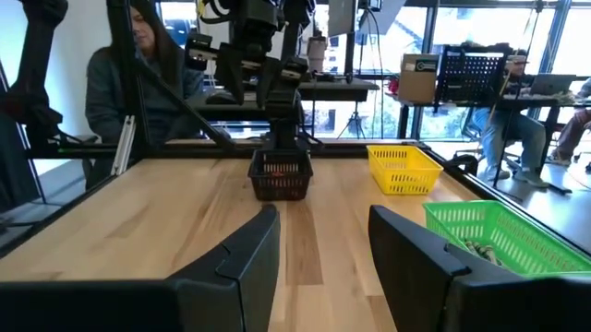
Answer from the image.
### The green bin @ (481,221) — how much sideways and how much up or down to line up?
Right by 0.242 m, then down by 0.165 m

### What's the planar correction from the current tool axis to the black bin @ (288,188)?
Left by 0.034 m, then down by 0.166 m

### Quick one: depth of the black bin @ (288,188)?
0.526 m

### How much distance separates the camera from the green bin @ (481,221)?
0.418 m

